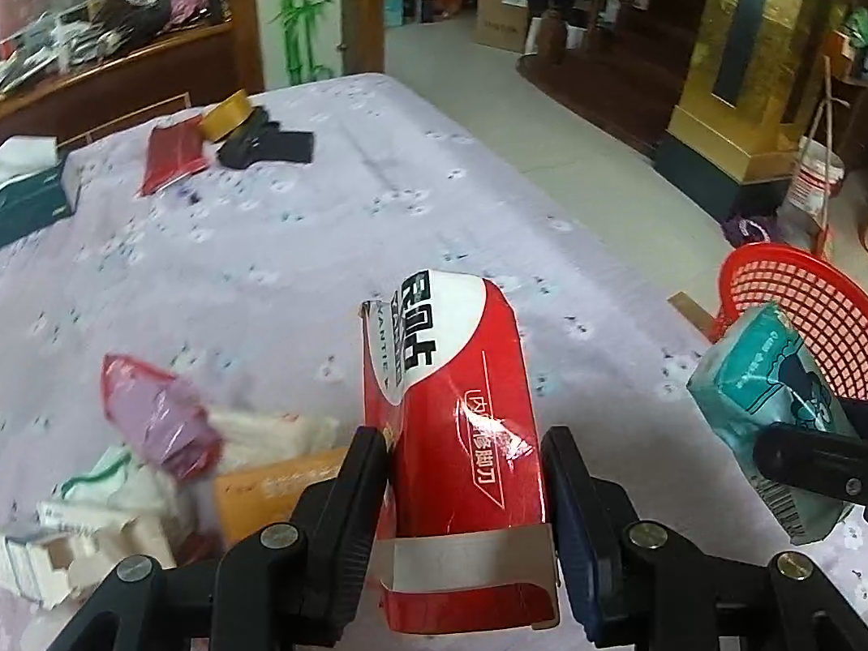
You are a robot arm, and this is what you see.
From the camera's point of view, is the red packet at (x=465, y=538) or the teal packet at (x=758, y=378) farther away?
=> Looks like the teal packet.
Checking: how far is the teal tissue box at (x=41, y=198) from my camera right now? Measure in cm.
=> Roughly 39.8 centimetres from the viewpoint.
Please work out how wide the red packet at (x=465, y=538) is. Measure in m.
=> 0.030 metres or so.
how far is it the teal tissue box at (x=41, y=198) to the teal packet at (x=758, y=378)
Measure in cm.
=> About 63.8 centimetres.
